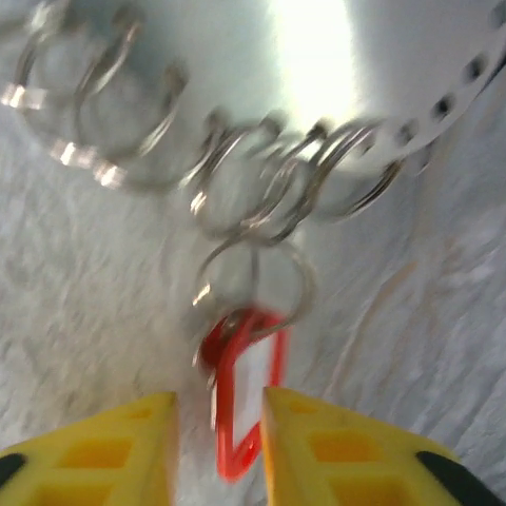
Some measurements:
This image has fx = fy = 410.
How far from the camera would you say the red plastic key tag at (247,401) is?
About 10.6 cm.

How much left-right adjustment before the fingers are lined up with the red plastic key tag at (247,401)?
0.7 cm to the right.

